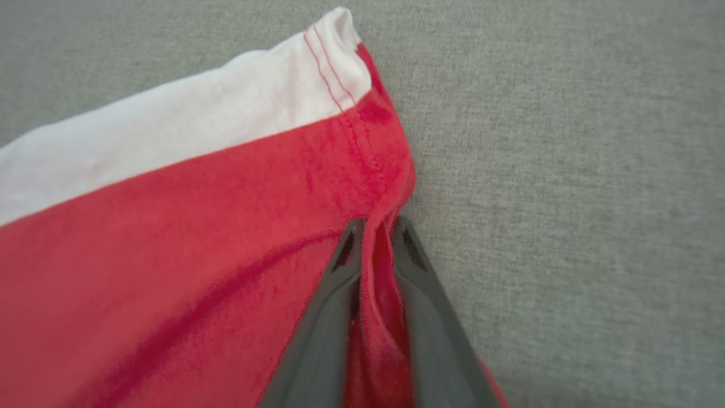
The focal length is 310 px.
Which is the closer of the two, pixel (400, 69) or pixel (696, 256)?
Answer: pixel (696, 256)
Which is the more faraway one, pixel (257, 357) or pixel (388, 80)?
Answer: pixel (388, 80)
Camera distance of pixel (206, 305)? (Unit: centimetres)
Answer: 8.9 cm
what depth is pixel (605, 116) at
(Unit: centimetres)
Answer: 9.6 cm
what is distance between pixel (388, 80) and pixel (605, 116)
(Unit: centimetres)
Answer: 7.3 cm
